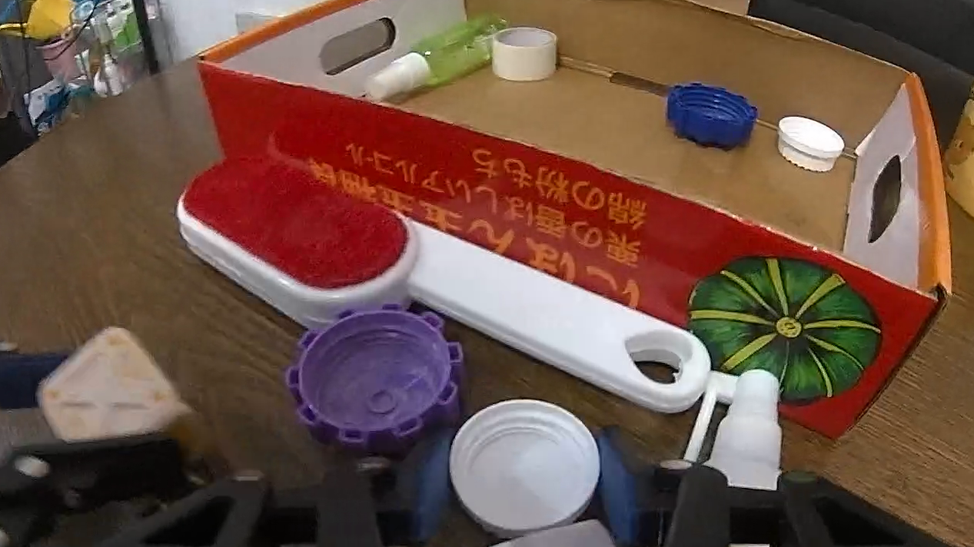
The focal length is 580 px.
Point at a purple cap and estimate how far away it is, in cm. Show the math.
Pixel: (374, 381)
Endpoints: (299, 415), (459, 347)
Size in the image = sqrt((459 - 299)**2 + (415 - 347)**2) = 174 px
Actual size ~ 5.4 cm
Distance = focal length * actual size / size in the image = 580 * 5.4 / 174 = 18.0 cm
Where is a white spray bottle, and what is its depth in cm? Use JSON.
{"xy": [751, 427], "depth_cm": 15.4}
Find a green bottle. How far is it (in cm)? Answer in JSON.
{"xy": [447, 54], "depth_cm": 35.2}
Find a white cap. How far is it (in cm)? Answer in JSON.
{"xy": [809, 143], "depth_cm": 29.2}
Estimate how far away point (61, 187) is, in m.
0.294
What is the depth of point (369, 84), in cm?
33.1
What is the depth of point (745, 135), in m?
0.306
